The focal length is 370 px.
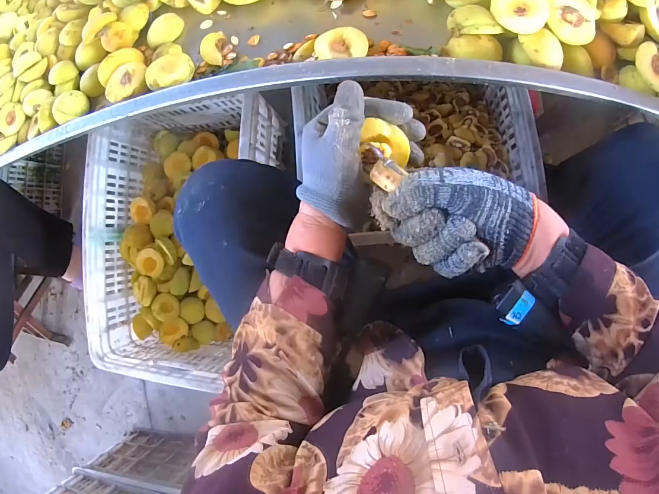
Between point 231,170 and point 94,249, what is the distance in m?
0.446

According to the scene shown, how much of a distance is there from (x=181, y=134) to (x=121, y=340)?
1.579ft

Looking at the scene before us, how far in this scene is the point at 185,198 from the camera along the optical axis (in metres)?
0.351

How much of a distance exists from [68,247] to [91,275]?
1.058 ft

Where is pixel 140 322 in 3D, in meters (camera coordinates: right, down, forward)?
(-0.422, 0.159, 0.723)

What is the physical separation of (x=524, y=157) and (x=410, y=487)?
1.613ft

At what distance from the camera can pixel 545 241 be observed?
253mm

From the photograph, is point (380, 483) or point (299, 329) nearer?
point (380, 483)

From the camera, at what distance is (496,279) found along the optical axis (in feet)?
0.983

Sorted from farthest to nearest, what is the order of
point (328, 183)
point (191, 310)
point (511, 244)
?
point (191, 310) > point (328, 183) > point (511, 244)

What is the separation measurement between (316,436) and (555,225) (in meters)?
0.251

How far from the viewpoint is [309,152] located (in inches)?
12.00

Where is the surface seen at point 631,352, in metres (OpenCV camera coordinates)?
(0.239, 0.072, 0.205)

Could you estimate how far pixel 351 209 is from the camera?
1.024 ft

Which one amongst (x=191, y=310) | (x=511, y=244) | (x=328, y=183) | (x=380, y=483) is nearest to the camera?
(x=380, y=483)

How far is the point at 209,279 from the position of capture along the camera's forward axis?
371 mm

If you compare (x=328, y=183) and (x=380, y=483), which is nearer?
(x=380, y=483)

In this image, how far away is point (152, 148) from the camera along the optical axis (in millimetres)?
784

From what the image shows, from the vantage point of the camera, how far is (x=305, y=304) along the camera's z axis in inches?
12.14

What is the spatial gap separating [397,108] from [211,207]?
0.634ft

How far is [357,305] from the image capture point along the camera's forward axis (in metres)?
0.332

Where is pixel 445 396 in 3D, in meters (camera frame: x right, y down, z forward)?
(0.074, 0.092, 0.208)
